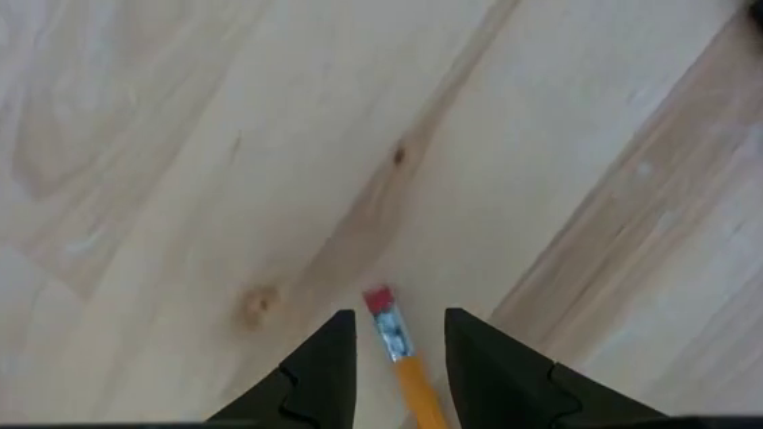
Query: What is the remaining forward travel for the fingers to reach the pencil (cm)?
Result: 0.8cm ahead.
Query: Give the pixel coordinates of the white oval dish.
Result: I don't see any white oval dish in this image.
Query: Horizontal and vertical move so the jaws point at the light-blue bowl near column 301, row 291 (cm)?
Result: I can't tell, because I don't see any light-blue bowl.
